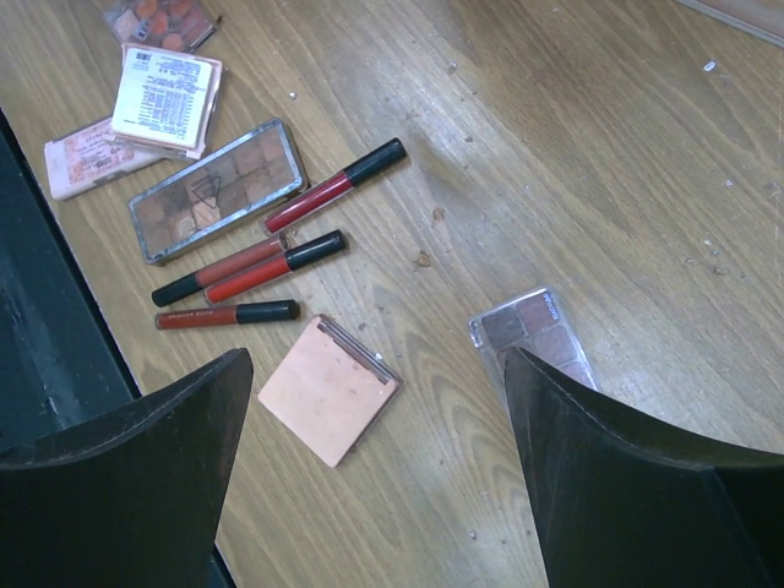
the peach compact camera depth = 29 centimeters
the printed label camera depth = 32 centimeters
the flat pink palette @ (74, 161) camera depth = 35 centimeters
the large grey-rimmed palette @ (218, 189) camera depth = 32 centimeters
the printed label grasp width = 6 centimeters
